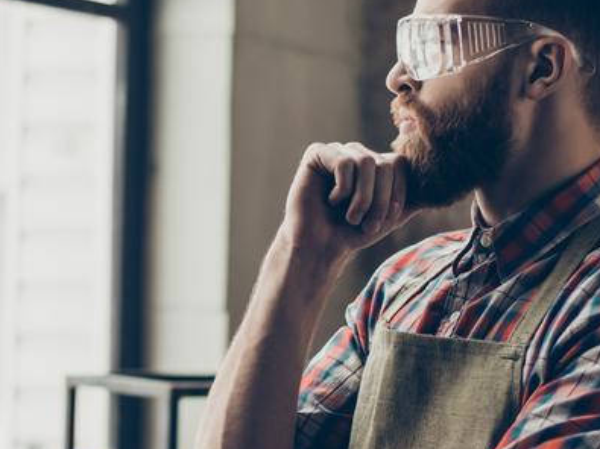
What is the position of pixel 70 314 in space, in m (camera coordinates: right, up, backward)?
(-0.52, -0.21, -3.78)

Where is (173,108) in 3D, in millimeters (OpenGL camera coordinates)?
(-291, 269, -3848)

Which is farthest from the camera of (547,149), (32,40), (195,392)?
(32,40)

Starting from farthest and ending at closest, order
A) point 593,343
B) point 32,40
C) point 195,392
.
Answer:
point 32,40 → point 195,392 → point 593,343

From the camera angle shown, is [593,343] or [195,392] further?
[195,392]

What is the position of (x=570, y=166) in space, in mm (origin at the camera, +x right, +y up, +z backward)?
(249, 54, -1568)

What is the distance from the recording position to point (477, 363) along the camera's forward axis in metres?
1.46

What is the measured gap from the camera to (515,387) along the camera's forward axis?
4.69 feet

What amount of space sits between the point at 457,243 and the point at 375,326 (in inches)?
5.4

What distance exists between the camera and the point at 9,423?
3.60 meters

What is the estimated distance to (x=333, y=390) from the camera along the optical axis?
1669 millimetres

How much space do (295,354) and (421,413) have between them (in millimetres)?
145

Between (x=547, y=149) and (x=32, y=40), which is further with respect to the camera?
(x=32, y=40)

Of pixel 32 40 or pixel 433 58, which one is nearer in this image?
pixel 433 58

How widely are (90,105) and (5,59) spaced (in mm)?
326

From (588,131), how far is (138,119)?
7.79 ft

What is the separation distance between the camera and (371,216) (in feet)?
5.36

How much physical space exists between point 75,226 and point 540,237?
236 cm

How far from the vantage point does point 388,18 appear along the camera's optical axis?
4.17 meters

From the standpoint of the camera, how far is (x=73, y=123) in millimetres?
3769

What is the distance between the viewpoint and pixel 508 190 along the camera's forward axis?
5.23 feet

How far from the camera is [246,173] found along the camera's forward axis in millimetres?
3841

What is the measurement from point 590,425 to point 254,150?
261 cm
